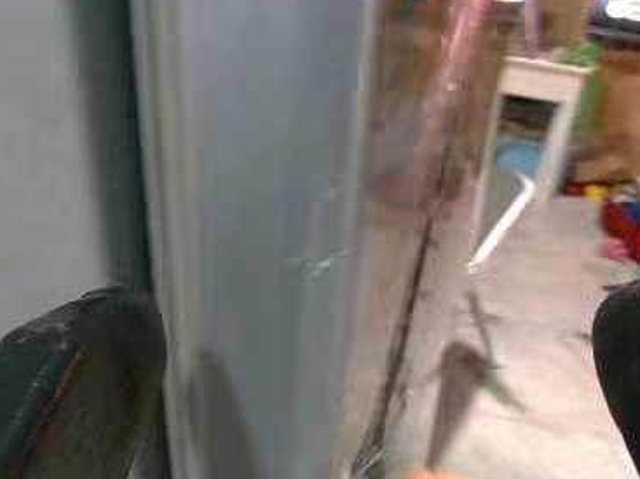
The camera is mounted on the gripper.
<question>what is distance of pixel (311, 333) to the camera
[inches] Format: JSON</question>
<answer>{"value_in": 4.9}</answer>
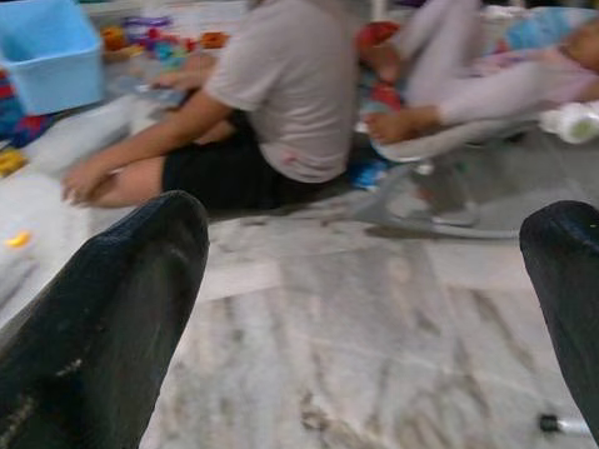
<question>what is distance of pixel (274, 44) to the camera
[inches] Format: JSON</question>
<answer>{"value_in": 34.6}</answer>
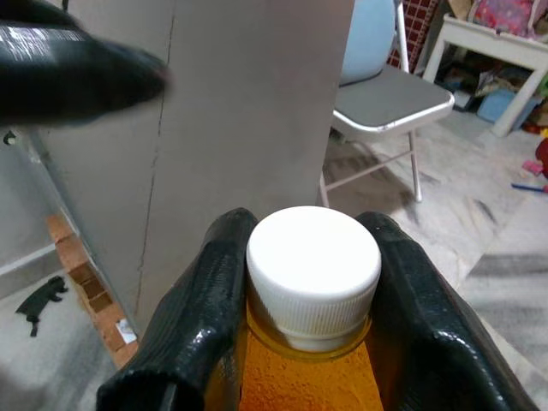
<question>what is distance of pixel (484, 230) to the camera
[inches] Format: JSON</question>
<answer>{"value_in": 46.0}</answer>
